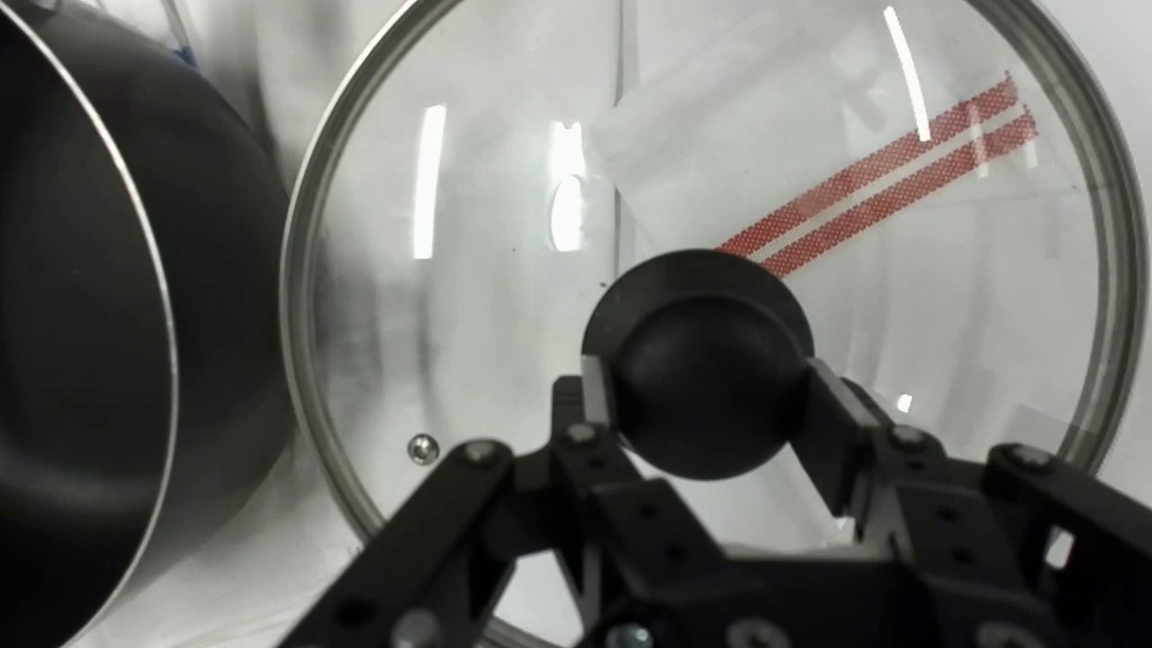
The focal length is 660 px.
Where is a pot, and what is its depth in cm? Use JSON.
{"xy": [146, 410], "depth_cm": 32.4}
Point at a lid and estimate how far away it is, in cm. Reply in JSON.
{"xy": [866, 142], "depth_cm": 26.8}
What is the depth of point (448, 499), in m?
0.105
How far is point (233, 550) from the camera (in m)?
0.342
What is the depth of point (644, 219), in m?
0.282
